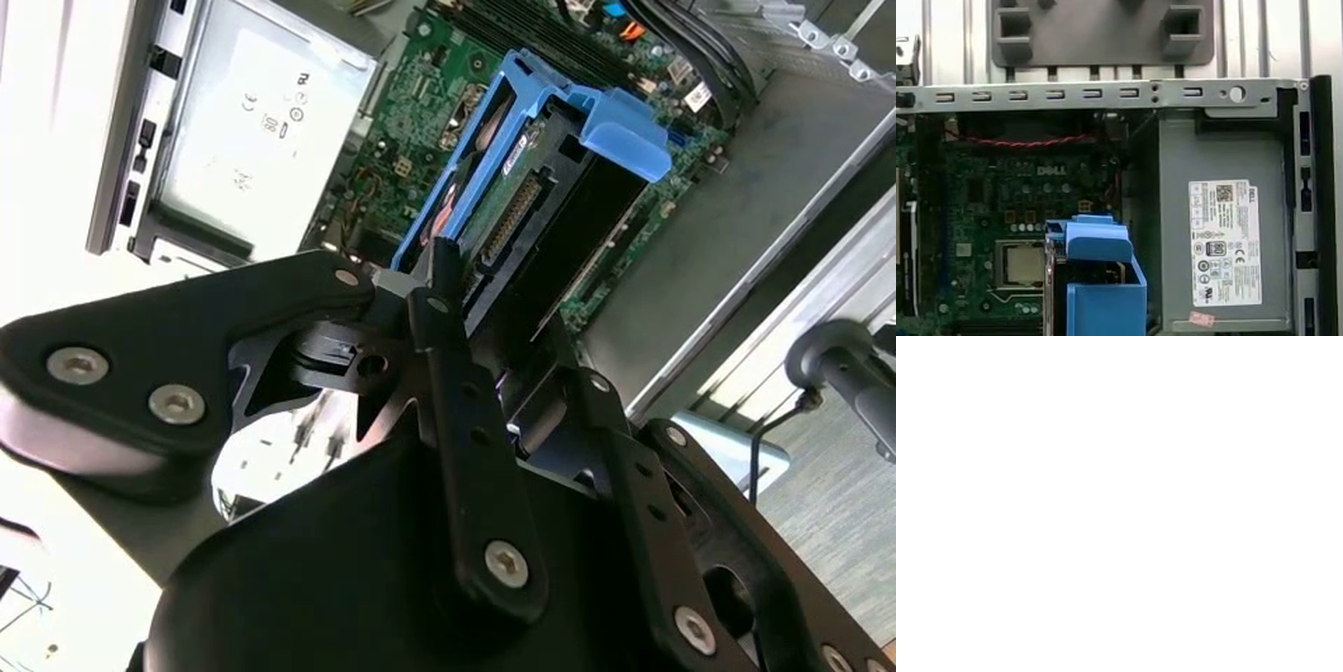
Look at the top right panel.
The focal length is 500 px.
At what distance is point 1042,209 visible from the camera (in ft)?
1.46

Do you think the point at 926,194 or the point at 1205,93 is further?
the point at 926,194

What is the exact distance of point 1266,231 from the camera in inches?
12.62

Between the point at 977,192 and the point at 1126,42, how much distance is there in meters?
0.20

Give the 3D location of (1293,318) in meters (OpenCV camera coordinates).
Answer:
(0.105, 0.093, 0.317)

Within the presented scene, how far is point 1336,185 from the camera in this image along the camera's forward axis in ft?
1.62

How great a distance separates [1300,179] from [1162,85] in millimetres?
101

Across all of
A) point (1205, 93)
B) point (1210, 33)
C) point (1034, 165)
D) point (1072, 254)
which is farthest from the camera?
point (1210, 33)

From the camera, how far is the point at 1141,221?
0.41 m

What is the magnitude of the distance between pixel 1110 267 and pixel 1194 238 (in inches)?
7.83

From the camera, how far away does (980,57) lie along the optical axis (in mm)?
465

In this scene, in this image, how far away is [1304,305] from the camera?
0.31 meters

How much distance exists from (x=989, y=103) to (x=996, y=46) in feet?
0.62

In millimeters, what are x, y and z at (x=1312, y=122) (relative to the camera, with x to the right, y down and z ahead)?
(115, -27, 318)

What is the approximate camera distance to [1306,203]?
315 mm

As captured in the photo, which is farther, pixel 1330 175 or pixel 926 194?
pixel 926 194

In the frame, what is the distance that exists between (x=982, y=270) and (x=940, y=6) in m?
0.25

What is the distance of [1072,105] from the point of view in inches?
11.71

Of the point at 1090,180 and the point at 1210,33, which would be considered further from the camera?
the point at 1210,33

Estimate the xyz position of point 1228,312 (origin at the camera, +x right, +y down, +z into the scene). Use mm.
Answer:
(66, 89, 316)

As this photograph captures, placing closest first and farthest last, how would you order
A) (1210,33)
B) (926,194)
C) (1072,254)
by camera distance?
(1072,254) < (926,194) < (1210,33)

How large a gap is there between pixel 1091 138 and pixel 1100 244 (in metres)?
0.33

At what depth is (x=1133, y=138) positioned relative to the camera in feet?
1.42
